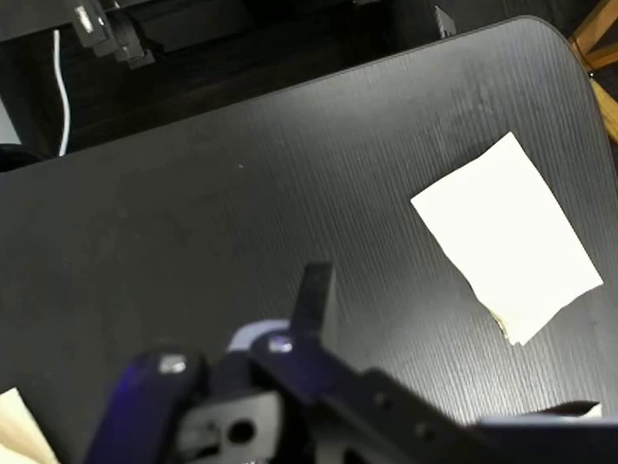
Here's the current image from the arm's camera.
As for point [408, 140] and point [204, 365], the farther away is point [408, 140].
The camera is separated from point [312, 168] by 503 millimeters.
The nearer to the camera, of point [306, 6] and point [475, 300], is point [475, 300].
